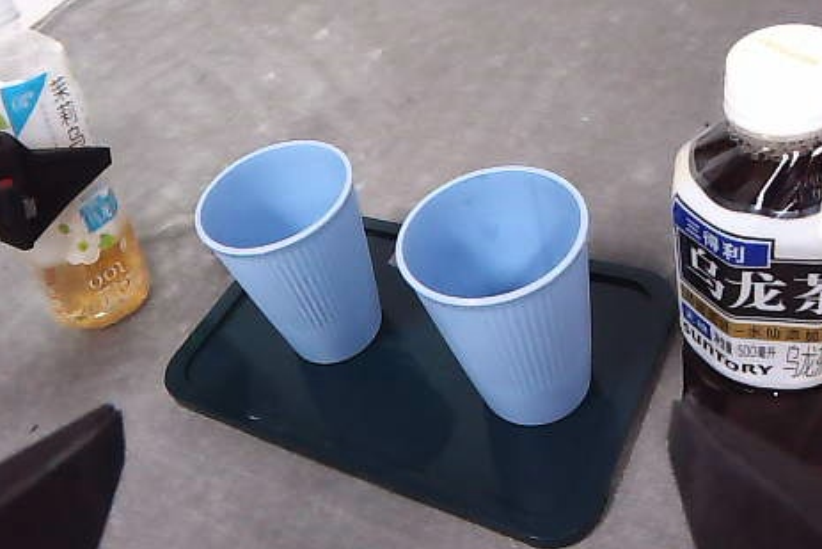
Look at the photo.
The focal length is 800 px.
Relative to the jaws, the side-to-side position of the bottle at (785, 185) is 105 mm right.
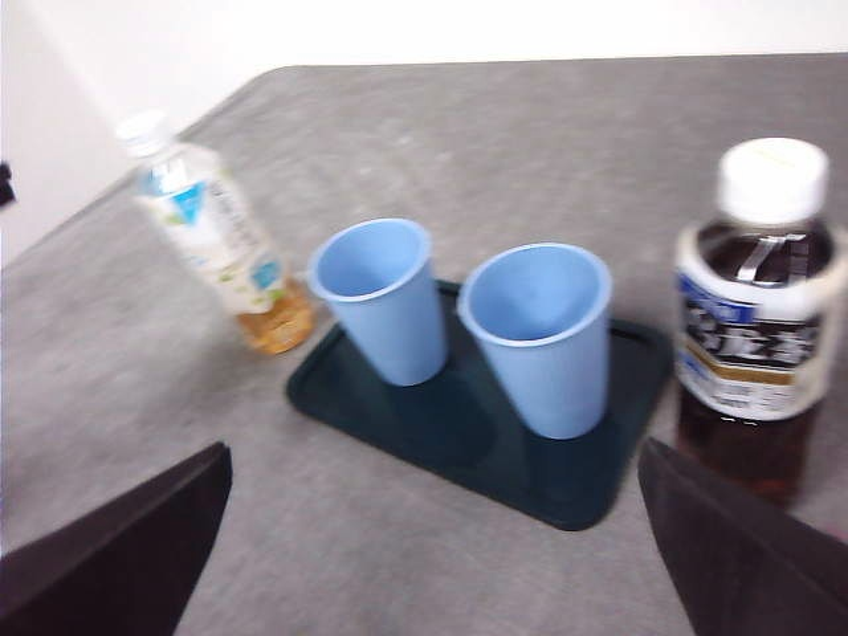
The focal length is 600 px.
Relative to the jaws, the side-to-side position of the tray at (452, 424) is 12 mm right.
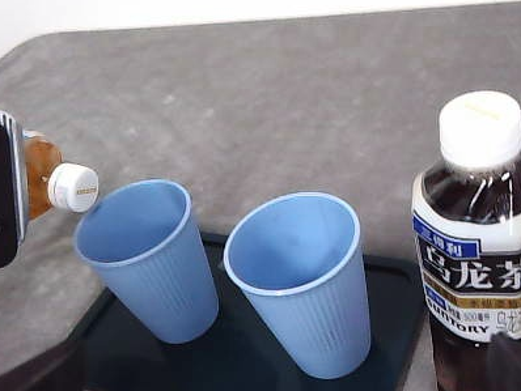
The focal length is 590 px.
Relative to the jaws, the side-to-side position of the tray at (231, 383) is 38 mm left.
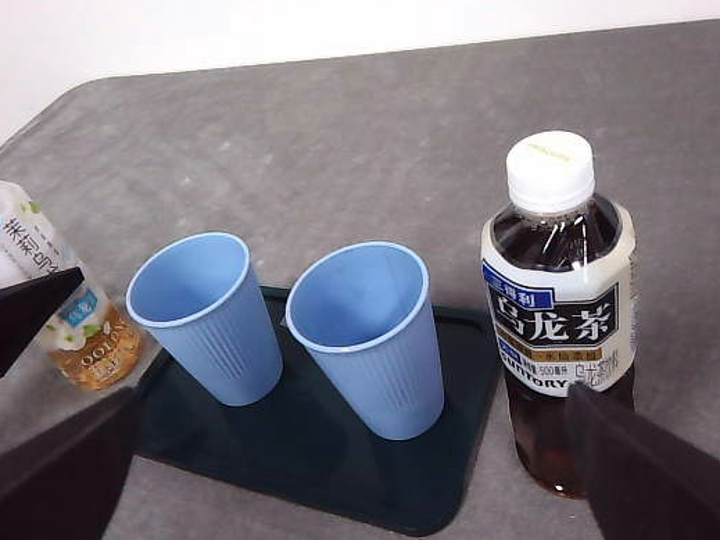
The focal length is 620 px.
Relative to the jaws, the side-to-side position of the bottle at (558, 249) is 75 mm right.
